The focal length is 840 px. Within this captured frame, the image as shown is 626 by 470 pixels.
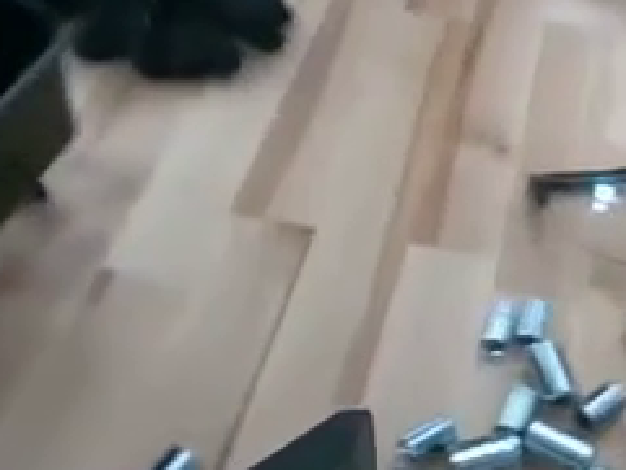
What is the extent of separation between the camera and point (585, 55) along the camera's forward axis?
1.588 ft

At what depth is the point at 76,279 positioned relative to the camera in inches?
15.65

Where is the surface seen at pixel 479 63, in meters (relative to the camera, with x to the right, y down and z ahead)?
(0.096, -0.099, 0.484)

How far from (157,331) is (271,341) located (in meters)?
0.049

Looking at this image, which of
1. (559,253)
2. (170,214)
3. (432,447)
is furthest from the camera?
(170,214)

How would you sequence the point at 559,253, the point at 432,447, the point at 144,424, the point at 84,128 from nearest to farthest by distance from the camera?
1. the point at 432,447
2. the point at 144,424
3. the point at 559,253
4. the point at 84,128

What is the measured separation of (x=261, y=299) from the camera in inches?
14.98

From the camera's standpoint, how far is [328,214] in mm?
412

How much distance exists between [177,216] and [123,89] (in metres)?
0.103

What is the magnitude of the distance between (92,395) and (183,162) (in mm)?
137

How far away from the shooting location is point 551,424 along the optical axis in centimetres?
32.1

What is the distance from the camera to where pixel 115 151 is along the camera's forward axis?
1.484 feet

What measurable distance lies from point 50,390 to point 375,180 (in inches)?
6.90

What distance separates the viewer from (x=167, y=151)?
0.450m

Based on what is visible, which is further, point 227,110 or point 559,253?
point 227,110

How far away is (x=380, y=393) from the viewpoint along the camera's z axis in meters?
0.342

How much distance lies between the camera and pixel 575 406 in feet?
1.063

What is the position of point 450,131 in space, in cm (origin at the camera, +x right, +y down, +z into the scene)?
(7.4, -5.5, 44.7)

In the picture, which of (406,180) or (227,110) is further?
(227,110)

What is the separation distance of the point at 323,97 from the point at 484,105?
0.088 metres

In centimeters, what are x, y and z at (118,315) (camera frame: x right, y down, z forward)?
(-8.1, 3.5, 38.2)

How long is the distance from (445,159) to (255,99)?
0.360 feet
